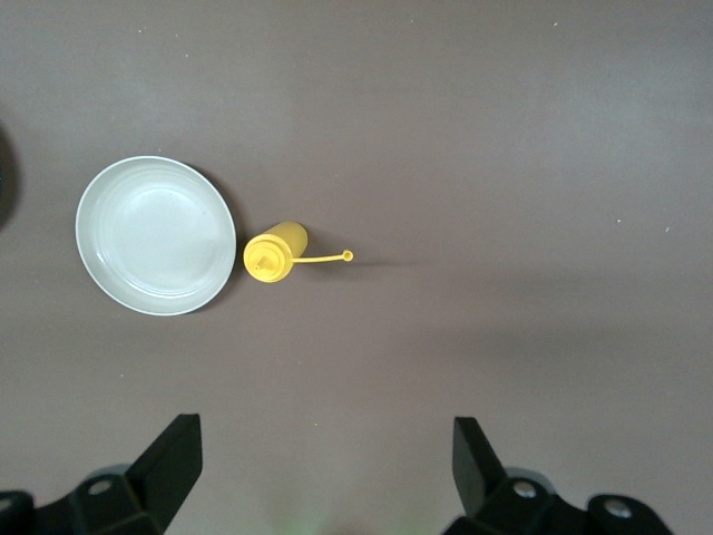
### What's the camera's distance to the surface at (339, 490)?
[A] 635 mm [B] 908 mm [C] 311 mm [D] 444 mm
A

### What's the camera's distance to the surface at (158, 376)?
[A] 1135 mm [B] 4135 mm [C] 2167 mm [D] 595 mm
D

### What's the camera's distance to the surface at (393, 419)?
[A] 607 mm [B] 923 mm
A

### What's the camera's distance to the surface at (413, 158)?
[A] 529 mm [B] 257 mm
A

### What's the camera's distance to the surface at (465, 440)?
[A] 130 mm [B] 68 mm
A

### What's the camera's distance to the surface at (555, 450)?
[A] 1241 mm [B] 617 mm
B

